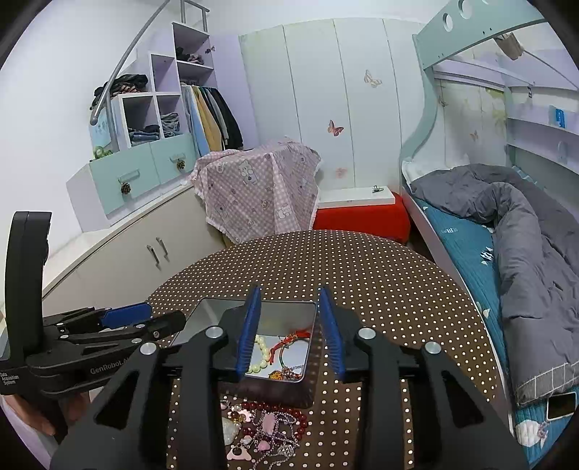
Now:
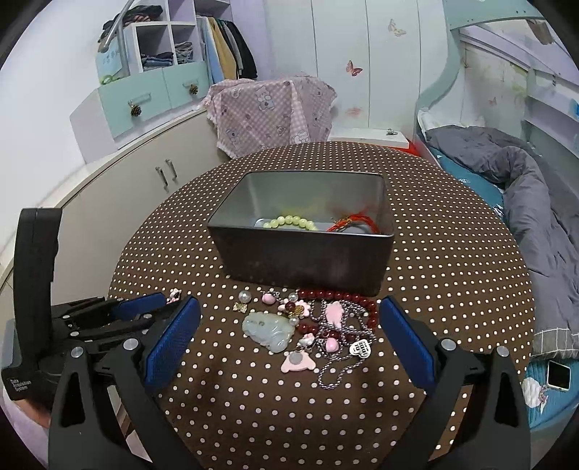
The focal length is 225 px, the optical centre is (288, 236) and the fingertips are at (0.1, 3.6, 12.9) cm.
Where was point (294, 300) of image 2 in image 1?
[238, 410]
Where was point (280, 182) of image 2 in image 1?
[232, 305]
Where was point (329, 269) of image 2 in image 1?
[270, 388]
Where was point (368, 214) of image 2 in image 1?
[309, 331]
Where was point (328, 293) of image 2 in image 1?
[266, 406]
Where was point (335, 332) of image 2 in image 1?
[267, 437]
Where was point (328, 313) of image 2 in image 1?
[264, 422]
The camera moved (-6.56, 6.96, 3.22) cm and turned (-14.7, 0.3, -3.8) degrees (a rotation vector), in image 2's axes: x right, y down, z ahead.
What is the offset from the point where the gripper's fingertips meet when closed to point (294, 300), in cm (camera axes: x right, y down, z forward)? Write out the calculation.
Match in image 1: (238, 410)
Lens distortion: too large to triangulate
Depth ~ 17.5 cm
Right of the camera ~ 0.5 cm
Down from the camera ~ 5.2 cm
Offset = (right, down, depth) - fingertips = (0.5, 5.2, 17.5) - (0.1, 3.6, 12.9) = (0.4, 1.6, 4.6) cm
Between the fingers? no
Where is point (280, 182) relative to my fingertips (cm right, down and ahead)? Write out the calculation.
Match in image 1: (232, 305)
Lens distortion: too large to triangulate
Depth ~ 23.1 cm
Right of the camera ~ -0.9 cm
Down from the camera ~ -5.7 cm
Offset = (right, down, depth) - fingertips = (-0.9, -5.7, 23.1) - (0.1, 3.6, 12.9) = (-1.0, -9.3, 10.2) cm
Between the fingers? no
